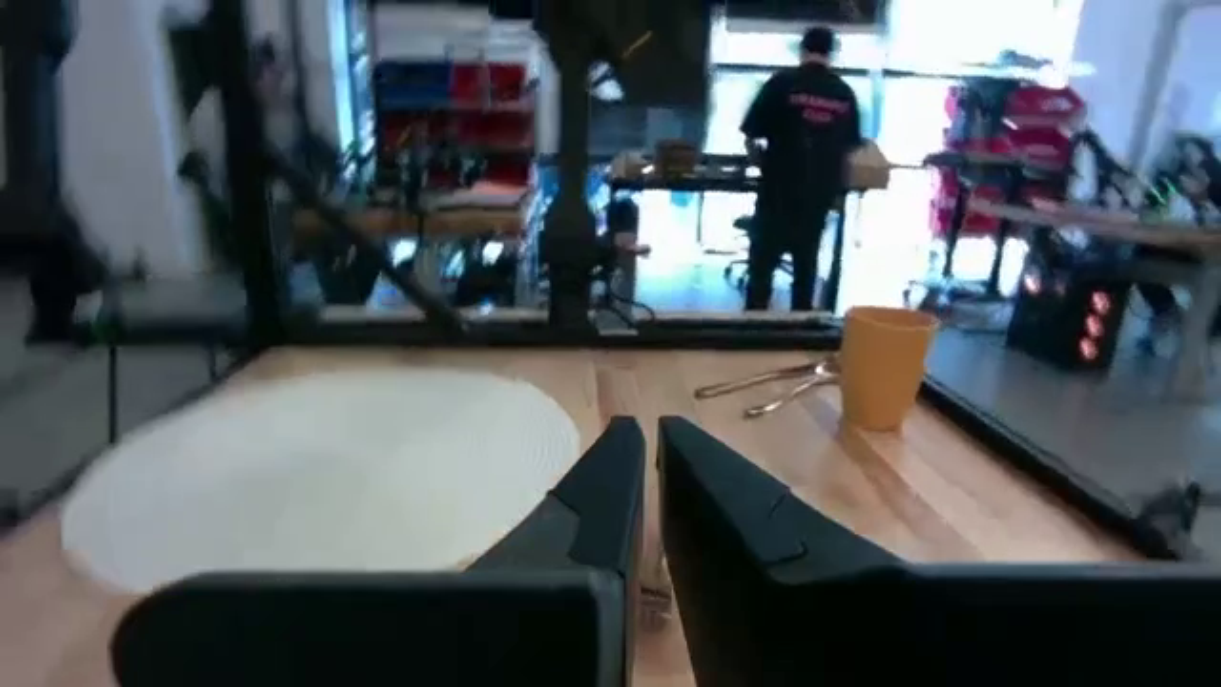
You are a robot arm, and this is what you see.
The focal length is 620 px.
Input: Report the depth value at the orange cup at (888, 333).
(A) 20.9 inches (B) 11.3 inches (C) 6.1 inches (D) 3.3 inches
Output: A
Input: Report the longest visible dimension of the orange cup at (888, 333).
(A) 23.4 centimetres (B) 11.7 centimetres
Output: B
